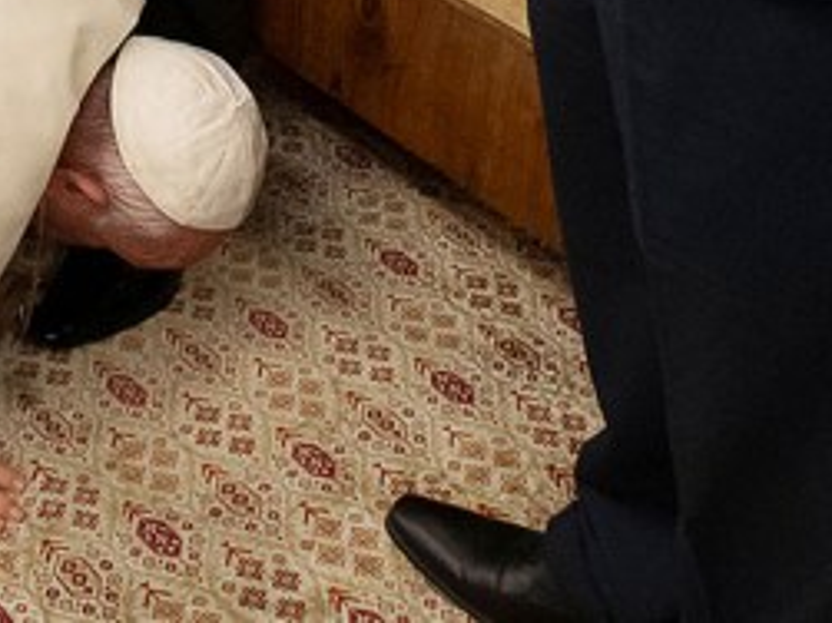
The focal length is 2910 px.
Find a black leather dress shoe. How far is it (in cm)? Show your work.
Position in the image: (97, 299)
Edges: (28, 323), (180, 273)
Size in the image = √((180 − 28)² + (323 − 273)²) = 160 px
Actual size ≈ 18.0 cm
Distance from the camera = focal length × actual size ÷ size in the image = 2910 × 18.0 ÷ 160 = 327.4 cm
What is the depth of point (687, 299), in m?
2.423
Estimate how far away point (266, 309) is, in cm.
329.9
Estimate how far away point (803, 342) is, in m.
2.398
